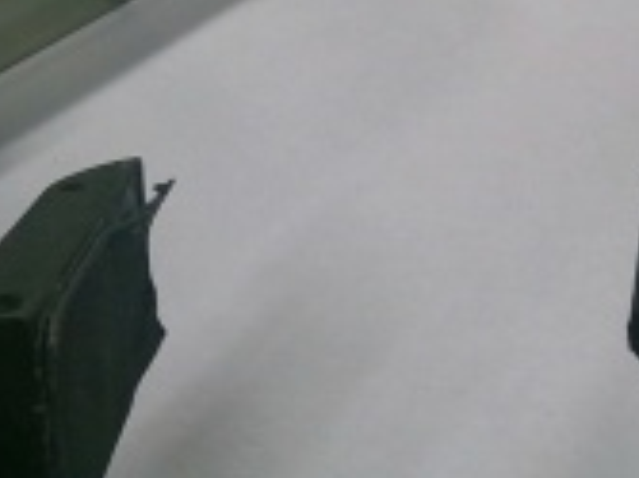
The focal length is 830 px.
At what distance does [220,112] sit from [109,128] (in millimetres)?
24

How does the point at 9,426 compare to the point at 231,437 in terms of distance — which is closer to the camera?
the point at 9,426

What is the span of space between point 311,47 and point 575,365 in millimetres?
93

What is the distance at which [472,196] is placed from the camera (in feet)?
0.601

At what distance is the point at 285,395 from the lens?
0.480 feet

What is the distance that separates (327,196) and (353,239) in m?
0.011

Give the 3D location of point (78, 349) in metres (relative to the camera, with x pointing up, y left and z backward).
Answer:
(-0.010, 0.022, -0.077)

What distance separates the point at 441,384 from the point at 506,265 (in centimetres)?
3.3

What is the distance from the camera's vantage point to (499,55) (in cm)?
21.3

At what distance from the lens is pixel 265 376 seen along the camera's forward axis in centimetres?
14.7

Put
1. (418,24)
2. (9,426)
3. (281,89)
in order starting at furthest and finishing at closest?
(418,24) → (281,89) → (9,426)

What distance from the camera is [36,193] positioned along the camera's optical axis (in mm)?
156

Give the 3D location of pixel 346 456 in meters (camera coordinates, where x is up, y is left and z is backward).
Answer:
(-0.037, -0.005, -0.143)

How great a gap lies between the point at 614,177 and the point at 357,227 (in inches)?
2.73

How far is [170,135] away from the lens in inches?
6.74

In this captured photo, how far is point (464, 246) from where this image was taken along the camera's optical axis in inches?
6.88

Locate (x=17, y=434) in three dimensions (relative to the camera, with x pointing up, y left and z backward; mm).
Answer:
(-17, 26, -72)

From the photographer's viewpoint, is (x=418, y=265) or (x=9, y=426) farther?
(x=418, y=265)

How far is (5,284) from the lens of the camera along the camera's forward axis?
2.94 inches

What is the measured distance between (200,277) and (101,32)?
0.065 m

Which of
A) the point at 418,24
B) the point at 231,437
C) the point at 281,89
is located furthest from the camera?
the point at 418,24

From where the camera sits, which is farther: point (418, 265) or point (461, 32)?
point (461, 32)

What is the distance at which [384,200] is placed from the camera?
176 mm
